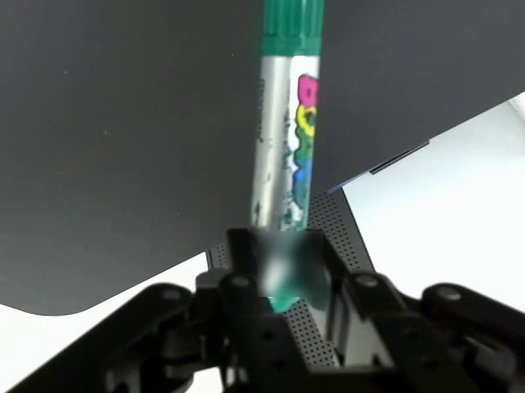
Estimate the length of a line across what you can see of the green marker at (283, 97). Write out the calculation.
True span ≈ 1.7 cm
Edges: (261, 96), (317, 99)
Span in pixels = √((317 − 261)² + (99 − 96)²) = 56 px
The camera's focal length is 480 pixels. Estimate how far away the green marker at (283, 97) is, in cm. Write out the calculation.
Depth = focal length × true span / span in pixels = 480 × 1.7 / 56 = 14.6 cm
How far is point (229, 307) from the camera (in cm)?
11.5
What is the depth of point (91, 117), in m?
0.359
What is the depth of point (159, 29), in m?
0.309
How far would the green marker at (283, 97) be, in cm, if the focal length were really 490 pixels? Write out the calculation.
Depth = focal length × true span / span in pixels = 490 × 1.7 / 56 = 14.9 cm
